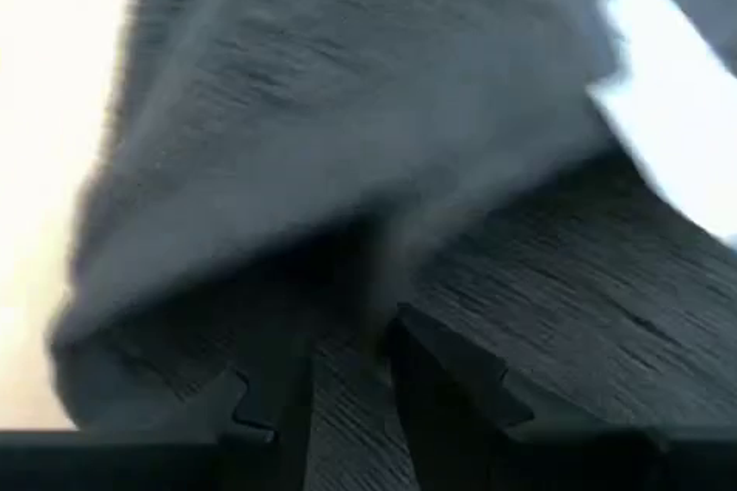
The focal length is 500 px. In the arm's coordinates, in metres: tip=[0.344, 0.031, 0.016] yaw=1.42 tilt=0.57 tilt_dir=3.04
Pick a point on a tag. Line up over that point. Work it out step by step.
Tag: pixel (689, 116)
Spot straight below the gripper: (353, 330)
Offset right in the picture ≈ 0.092 m
Offset up in the picture ≈ 0.058 m
Picture right, in the arm's axes = (cos(yaw), sin(yaw)) = (cos(1.42), sin(1.42)) = (0.150, 0.989)
Picture up, in the arm's axes = (-sin(yaw), cos(yaw)) = (-0.989, 0.150)
Move = offset right × picture right + offset up × picture up = 0.092 × (0.150, 0.989) + 0.058 × (-0.989, 0.150) = (-0.044, 0.100) m
Target = tip + move = (0.344, 0.031) + (-0.044, 0.100) = (0.300, 0.131) m
Length of the move = √((-0.044)² + 0.100²) = 0.109 m
Lined up already (within 0.02 m)? 0.109 ≥ 0.02, so no
